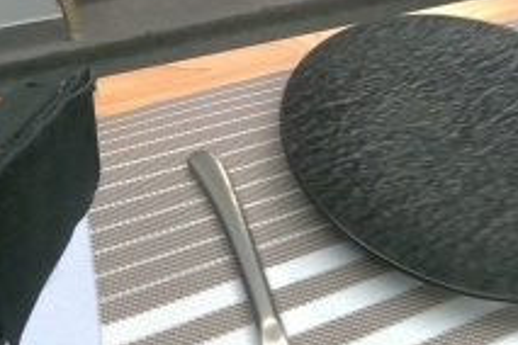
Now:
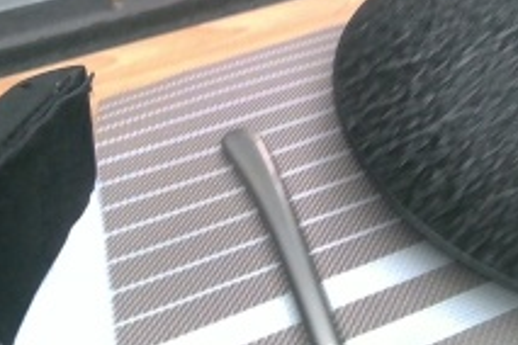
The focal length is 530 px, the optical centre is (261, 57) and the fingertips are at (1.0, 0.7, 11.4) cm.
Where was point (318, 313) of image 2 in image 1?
[261, 292]
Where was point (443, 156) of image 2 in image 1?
[362, 176]
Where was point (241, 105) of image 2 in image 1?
[203, 133]
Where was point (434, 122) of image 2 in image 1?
[357, 151]
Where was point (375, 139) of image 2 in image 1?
[311, 162]
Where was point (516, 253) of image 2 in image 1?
[409, 247]
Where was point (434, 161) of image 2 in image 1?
[354, 180]
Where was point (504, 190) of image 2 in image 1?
[406, 203]
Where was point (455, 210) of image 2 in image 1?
[368, 216]
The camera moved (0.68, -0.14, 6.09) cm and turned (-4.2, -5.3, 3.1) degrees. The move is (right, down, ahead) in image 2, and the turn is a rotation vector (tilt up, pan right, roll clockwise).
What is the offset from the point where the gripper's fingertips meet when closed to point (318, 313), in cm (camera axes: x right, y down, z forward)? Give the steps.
In image 1: (261, 292)
Lens distortion: small
Corrected for the turn = (261, 292) rotated by (4.2, 5.3, -3.1) degrees = (321, 246)
Shift in y = 246 - 313 = -67 px
Pixels from centre = 246 - 57 = 189 px
Depth = (focal length · move down - pixels from centre · move ahead) / shift = (530 · (-0.14) - 189 · 6.09) / (-67) = (-74.2 - 1151.01) / (-67) = -1225.21 / (-67) = 18.3 cm
Right of the camera = (x - centre x) · depth / focal length = (318 - 261) · 18.3 / 530 = 2.0 cm
Down from the camera = (y - centre y) · depth / focal length = (313 - 57) · 18.3 / 530 = 8.8 cm
From the fingertips = (right, down, depth) - fingertips = (2.0, 8.8, 18.3) - (1.0, 0.7, 11.4) = (1.0, 8.1, 6.9) cm
Between the fingers? no
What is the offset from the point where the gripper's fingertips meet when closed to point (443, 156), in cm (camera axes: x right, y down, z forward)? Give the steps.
In image 1: (362, 176)
Lens distortion: small, but the shift is too small to rely on once the turn is undone
Depth by eye ≈ 21.6 cm
Right of the camera = (x - centre x) · depth / focal length = (443 - 261) · 21.6 / 530 = 7.4 cm
Down from the camera = (y - centre y) · depth / focal length = (156 - 57) · 21.6 / 530 = 4.0 cm
From the fingertips = (right, down, depth) - fingertips = (7.4, 4.0, 21.6) - (1.0, 0.7, 11.4) = (6.4, 3.3, 10.2) cm
Between the fingers? no
